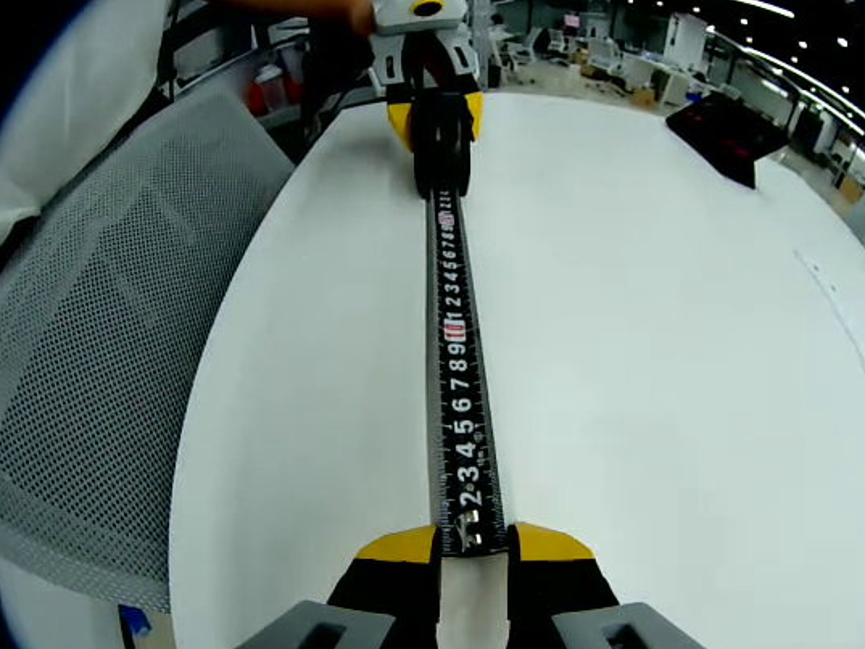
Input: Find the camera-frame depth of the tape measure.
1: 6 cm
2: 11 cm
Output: 2
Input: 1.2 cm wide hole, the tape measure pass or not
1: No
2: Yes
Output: 1
